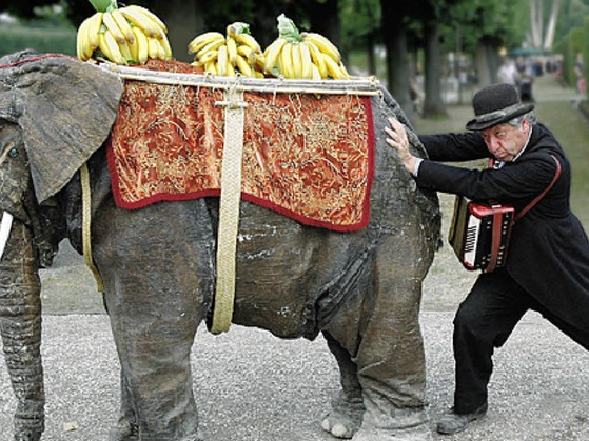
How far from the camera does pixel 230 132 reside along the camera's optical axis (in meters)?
3.14

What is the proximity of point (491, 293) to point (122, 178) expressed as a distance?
76.3 inches

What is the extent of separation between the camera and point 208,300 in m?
3.27

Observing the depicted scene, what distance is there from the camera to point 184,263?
10.3 ft

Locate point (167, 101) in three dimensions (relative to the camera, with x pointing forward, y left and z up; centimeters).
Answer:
(308, 49, 46)

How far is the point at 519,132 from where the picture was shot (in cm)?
366

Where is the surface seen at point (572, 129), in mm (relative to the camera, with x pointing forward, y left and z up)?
(18486, -6342, 2066)

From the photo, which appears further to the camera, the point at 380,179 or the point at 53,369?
the point at 53,369

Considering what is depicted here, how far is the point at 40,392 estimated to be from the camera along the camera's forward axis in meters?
3.23

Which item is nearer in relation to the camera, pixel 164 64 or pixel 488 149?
pixel 164 64

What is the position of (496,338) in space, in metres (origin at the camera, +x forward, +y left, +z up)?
(4.00, -1.00, -0.58)

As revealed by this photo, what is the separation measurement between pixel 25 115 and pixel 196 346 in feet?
8.74

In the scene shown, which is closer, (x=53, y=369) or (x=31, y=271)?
(x=31, y=271)

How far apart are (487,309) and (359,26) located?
22.0m

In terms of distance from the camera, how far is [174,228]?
310 cm

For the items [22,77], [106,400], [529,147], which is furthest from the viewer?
[106,400]

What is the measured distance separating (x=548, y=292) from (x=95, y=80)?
7.40 ft

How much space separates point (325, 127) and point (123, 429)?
1.72m

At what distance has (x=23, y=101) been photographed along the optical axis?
2.97 meters

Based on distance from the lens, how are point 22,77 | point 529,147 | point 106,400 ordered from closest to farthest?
point 22,77 → point 529,147 → point 106,400

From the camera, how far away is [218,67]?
10.8 feet

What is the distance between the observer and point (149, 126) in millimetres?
3066

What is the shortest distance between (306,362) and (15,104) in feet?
8.52
